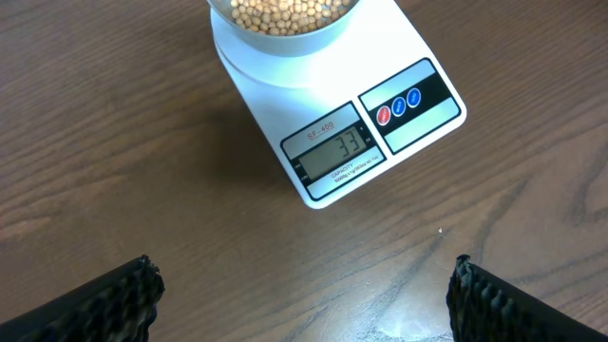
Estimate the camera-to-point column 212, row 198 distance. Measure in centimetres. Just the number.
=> 26.1
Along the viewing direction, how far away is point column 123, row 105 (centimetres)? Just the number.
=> 27.9
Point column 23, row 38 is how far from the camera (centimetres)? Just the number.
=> 29.6
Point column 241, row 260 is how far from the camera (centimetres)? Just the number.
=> 25.1
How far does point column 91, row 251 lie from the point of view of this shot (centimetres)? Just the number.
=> 25.8
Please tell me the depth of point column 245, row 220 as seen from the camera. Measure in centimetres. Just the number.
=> 25.6
